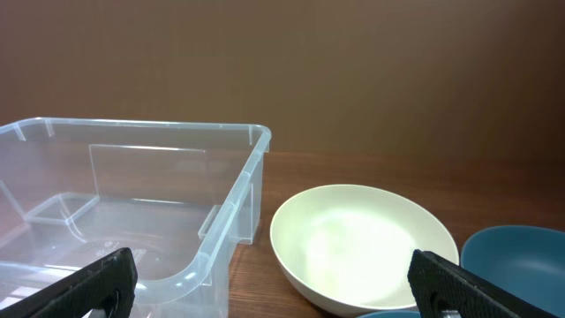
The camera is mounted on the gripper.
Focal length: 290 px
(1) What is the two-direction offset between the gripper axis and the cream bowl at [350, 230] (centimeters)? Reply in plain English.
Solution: Go 9.5 cm right and 18.3 cm down.
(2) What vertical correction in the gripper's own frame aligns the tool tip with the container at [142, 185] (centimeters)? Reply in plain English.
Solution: It's 15.7 cm down.
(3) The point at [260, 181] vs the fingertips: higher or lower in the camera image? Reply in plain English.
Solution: The point at [260, 181] is higher in the camera image.
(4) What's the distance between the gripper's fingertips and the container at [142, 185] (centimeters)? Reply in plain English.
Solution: Close to 41.9 cm.
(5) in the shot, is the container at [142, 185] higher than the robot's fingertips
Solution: Yes.
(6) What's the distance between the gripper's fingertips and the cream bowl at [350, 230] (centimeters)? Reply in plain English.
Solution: Close to 32.1 cm.
